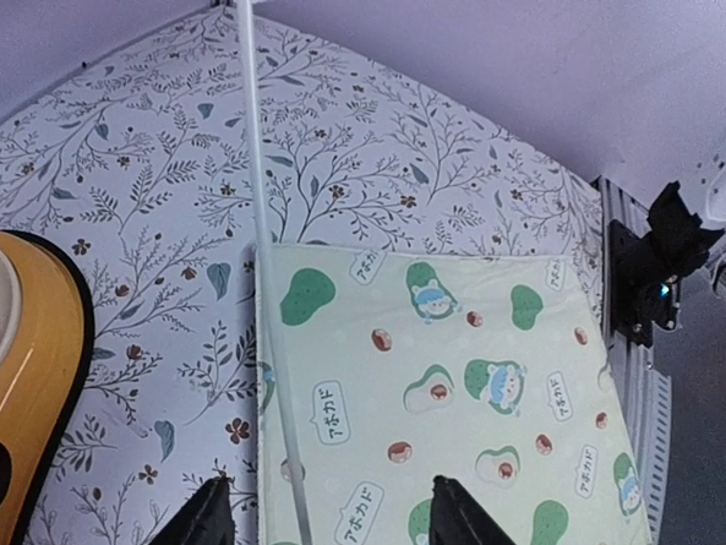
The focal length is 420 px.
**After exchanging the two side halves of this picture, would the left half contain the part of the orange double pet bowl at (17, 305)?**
No.

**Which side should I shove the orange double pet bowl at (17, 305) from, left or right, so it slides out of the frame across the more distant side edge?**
Left.

